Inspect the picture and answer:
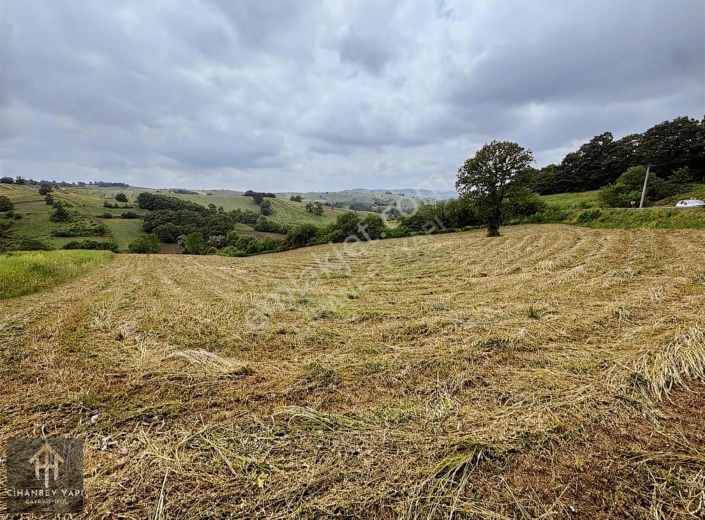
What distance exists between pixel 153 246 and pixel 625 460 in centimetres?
6598

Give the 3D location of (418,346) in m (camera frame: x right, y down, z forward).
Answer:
(0.98, 1.29, 3.83)

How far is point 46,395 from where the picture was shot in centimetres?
280

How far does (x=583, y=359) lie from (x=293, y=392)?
3.52 meters

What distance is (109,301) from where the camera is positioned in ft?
21.3

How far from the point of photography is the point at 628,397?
8.24 feet

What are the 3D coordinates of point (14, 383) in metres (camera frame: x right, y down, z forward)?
(-4.02, 1.47, 3.05)

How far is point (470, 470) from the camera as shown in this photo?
1.87 m

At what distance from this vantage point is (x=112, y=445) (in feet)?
7.24

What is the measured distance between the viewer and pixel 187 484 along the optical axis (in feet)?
6.12

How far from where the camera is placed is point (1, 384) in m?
3.05

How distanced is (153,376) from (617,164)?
67.3 meters

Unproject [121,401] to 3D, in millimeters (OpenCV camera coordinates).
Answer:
(-2457, 1504, 2736)

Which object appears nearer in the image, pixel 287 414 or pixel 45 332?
pixel 287 414

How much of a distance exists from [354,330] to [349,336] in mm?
253

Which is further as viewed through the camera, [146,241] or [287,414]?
[146,241]

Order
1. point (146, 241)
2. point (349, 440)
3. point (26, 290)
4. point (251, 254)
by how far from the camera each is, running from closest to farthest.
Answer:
point (349, 440) < point (26, 290) < point (251, 254) < point (146, 241)

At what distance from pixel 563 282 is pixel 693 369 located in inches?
161

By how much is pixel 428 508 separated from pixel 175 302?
23.3 feet

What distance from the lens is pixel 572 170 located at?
5041 centimetres

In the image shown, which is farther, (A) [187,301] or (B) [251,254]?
(B) [251,254]

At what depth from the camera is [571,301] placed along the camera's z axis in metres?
5.14

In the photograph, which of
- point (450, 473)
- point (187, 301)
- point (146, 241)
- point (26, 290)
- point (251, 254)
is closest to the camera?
point (450, 473)
